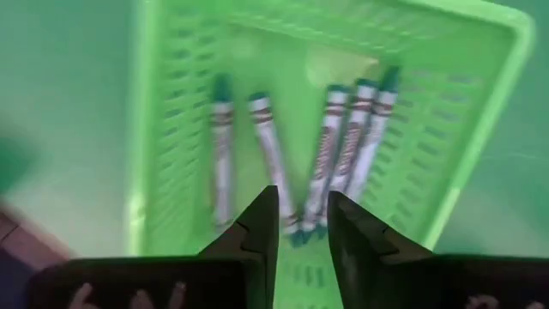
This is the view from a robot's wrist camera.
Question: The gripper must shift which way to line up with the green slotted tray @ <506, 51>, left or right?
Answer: right

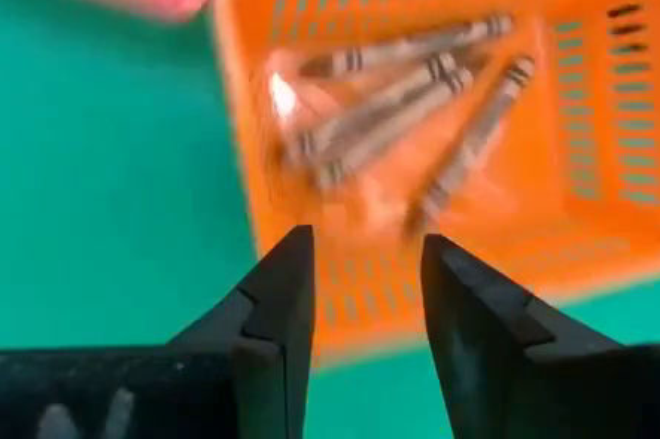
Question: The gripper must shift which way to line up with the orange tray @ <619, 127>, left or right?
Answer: right

